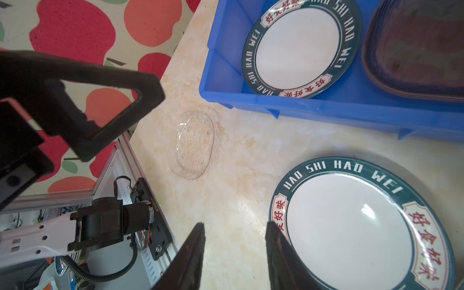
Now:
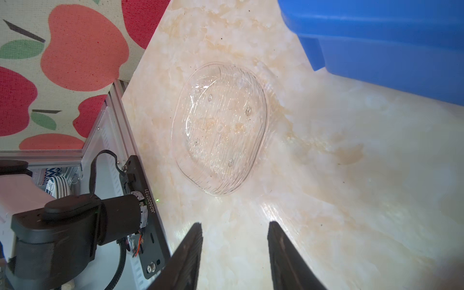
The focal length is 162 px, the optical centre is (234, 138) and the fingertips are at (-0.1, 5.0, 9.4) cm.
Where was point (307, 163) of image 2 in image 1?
[235, 151]
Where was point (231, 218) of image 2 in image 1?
[205, 194]
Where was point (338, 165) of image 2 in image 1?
[247, 148]
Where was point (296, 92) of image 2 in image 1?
[227, 119]
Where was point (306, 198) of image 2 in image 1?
[237, 168]
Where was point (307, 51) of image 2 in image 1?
[220, 103]
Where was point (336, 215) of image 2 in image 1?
[249, 171]
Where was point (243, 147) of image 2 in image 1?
[208, 152]
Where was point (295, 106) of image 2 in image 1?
[228, 126]
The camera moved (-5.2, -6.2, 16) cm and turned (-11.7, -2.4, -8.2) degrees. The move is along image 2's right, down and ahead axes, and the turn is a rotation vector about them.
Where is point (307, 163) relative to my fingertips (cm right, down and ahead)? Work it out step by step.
Match in image 1: (235, 151)
Lens distortion: small
With the camera's turn undone = (235, 151) rotated by (11.7, 2.4, 8.2) degrees = (242, 118)
Shift in x = 242 - 307 = -65 px
Pixels from centre = 242 - 234 = 8 px
Depth = (focal length × move right - pixels from centre × move ahead) / shift = (162 × (-5.2) - 8 × 16) / (-65) = (-842.4 - 128) / (-65) = -970.4 / (-65) = 14.9 cm
Right of the camera ≈ 6.7 cm
Down from the camera ≈ 2.1 cm
From the fingertips = (right, down, depth) - fingertips = (6.7, 2.1, 14.9) - (-0.1, 5.0, 9.4) = (6.8, -2.9, 5.5) cm
Would closing now pinch that exact spot? no
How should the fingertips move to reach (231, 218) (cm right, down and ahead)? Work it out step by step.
Match in image 1: (205, 194)
Lens distortion: small
With the camera's turn undone = (205, 194) rotated by (11.7, 2.4, 8.2) degrees = (208, 155)
Shift in y = 155 - 218 = -63 px
Pixels from centre = 155 - 138 = 17 px
Depth = (focal length × move down - pixels from centre × move ahead) / shift = (162 × (-6.2) - 17 × 16) / (-63) = (-1004.4 - 272) / (-63) = -1276.4 / (-63) = 20.3 cm
Right of the camera ≈ -0.4 cm
Down from the camera ≈ 9.4 cm
From the fingertips = (right, down, depth) - fingertips = (-0.4, 9.4, 20.3) - (-0.1, 5.0, 9.4) = (-0.3, 4.4, 10.9) cm
Would closing now pinch that exact spot? no
